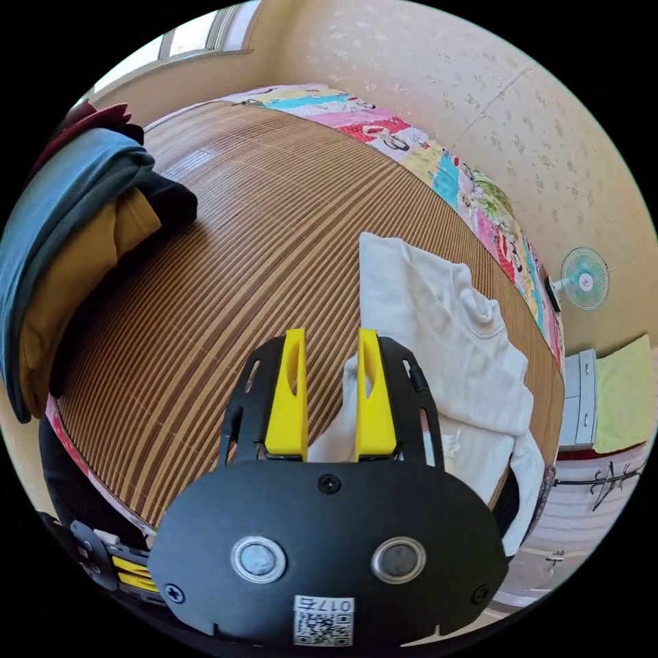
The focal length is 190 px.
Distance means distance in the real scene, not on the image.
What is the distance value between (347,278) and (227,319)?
0.150m

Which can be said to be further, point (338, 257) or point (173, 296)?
point (338, 257)

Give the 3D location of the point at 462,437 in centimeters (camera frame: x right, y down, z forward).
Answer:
(20.9, 15.9, 23.0)

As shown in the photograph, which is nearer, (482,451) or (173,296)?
(173,296)

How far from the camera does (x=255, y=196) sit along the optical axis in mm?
228

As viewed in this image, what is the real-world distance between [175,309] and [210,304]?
0.042 metres

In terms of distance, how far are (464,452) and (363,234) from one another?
1.212ft

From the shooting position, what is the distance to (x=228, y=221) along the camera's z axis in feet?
0.684

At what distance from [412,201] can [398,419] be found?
0.465 metres

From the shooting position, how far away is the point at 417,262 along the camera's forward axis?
26.2cm

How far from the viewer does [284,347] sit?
0.102 m

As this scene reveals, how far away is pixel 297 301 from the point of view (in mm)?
210

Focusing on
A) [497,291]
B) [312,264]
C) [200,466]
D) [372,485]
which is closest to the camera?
[372,485]

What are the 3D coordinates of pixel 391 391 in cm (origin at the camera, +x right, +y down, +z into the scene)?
(2.7, 2.4, 7.8)

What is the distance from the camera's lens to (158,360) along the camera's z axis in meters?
0.149

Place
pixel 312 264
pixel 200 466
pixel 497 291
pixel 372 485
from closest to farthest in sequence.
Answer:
pixel 372 485, pixel 200 466, pixel 312 264, pixel 497 291

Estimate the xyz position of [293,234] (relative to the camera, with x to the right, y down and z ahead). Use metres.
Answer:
(-0.045, -0.131, 0.229)

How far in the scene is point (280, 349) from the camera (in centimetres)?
10.1

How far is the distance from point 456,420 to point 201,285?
38.0 centimetres

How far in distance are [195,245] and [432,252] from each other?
386mm

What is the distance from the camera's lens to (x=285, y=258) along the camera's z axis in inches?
8.56

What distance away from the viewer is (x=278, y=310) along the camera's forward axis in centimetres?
20.1

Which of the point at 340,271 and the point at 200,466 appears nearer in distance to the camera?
the point at 200,466
